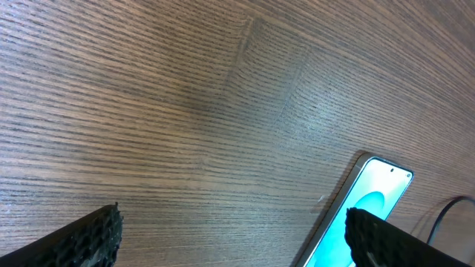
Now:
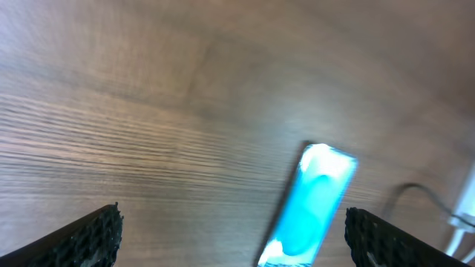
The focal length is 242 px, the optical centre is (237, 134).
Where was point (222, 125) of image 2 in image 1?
[263, 132]
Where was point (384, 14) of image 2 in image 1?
out of view
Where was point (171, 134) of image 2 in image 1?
[196, 145]
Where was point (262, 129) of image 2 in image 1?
[312, 137]
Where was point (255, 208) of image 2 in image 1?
[290, 229]
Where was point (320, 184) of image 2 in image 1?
[369, 201]
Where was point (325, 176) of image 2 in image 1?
[375, 193]
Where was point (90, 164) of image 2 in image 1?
[84, 185]
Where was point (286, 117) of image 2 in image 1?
[342, 122]
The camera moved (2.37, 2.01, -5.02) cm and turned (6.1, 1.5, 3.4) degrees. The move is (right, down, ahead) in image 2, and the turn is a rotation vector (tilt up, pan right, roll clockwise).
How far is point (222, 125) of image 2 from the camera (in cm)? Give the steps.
Same point in image 1: (263, 132)
Lens distortion: small
Without the rotation = (263, 132) rotated by (-6.1, -1.5, -3.4) degrees = (257, 156)
Shift in x = 257 - 222 = 35 px
Pixels from centre = 257 - 237 = 20 px
Depth = (focal length · move right - pixels from centre · move ahead) / shift = (242 · 2.37 - 20 · (-5.02)) / 35 = (573.54 - (-100.4)) / 35 = 673.94 / 35 = 19.3 cm
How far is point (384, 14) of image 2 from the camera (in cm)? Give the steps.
Same point in image 1: out of view, so can't triangulate
Depth ≈ 23.7 cm
